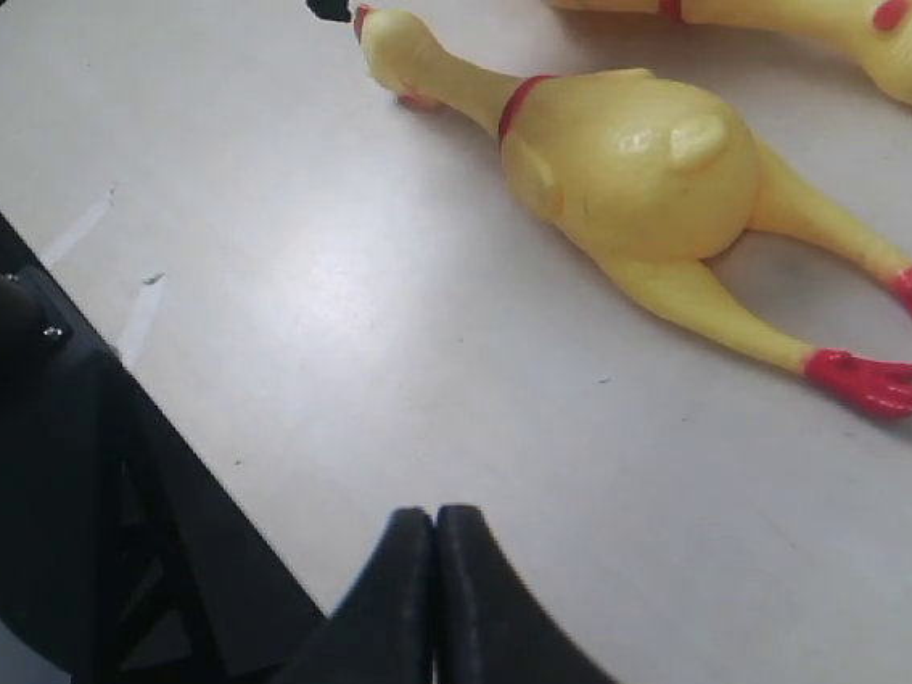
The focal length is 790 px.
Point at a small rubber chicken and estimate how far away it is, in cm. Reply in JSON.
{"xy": [642, 164], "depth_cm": 33.1}
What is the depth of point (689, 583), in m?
0.31
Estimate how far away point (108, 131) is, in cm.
63.2
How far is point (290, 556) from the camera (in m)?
0.39
